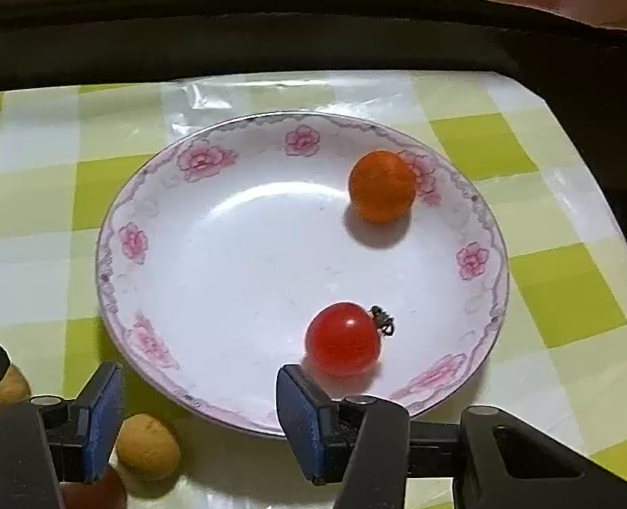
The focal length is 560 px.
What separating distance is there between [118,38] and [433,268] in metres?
0.255

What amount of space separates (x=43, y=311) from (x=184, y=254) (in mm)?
76

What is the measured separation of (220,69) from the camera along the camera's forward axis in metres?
0.372

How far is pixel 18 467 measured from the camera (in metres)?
0.067

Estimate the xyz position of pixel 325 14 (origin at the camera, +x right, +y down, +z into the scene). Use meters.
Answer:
(0.013, -0.161, 0.355)

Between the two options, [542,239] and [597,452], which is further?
[542,239]

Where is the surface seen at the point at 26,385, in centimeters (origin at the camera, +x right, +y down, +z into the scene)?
(-11.9, 5.6, 20.8)

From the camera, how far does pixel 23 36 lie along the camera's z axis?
330 millimetres

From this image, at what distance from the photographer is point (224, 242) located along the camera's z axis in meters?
0.278

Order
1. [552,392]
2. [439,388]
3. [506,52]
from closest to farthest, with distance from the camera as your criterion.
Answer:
1. [439,388]
2. [552,392]
3. [506,52]

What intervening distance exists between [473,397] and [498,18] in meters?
0.278

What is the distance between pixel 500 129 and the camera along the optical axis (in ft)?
1.173

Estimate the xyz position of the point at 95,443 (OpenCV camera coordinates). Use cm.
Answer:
(-4.0, 3.7, 9.7)

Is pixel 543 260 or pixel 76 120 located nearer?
pixel 543 260

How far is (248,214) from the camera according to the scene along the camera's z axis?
0.290 metres

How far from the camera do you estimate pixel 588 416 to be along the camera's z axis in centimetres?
23.3

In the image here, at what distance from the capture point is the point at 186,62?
36.3 centimetres

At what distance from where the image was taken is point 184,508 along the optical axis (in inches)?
7.84

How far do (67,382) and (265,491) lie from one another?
10.1 cm

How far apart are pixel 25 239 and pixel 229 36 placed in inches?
7.56

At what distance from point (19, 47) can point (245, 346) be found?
27.3 centimetres

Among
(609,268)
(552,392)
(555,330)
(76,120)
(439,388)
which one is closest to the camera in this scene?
(439,388)
